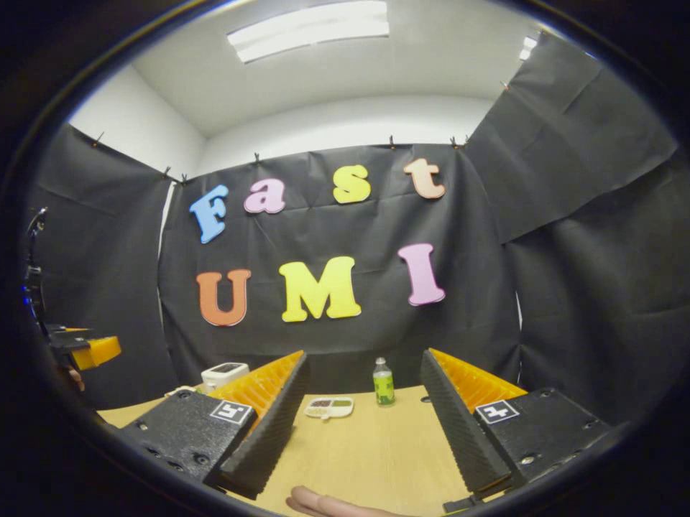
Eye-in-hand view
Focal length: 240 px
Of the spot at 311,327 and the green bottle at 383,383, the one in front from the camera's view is the green bottle at 383,383.
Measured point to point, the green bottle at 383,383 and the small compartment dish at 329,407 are 22.0 cm apart.
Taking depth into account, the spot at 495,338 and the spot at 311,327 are 85.5 cm apart.
